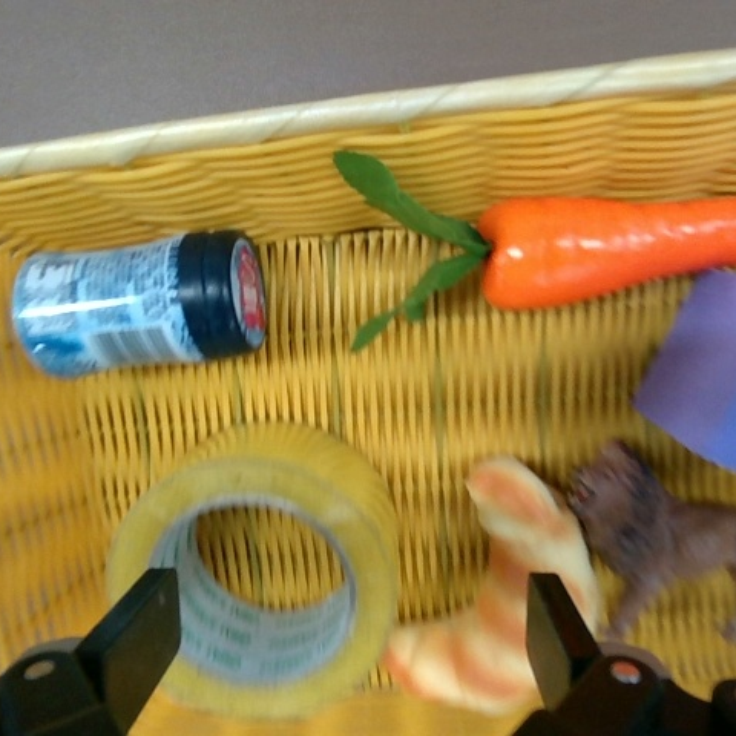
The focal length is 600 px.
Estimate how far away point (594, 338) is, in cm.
24.6
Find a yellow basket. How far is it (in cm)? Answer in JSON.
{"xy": [28, 463], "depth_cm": 24.7}
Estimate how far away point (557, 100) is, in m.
0.173
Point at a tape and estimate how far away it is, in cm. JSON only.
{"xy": [249, 660], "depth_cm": 24.7}
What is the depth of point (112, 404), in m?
0.264
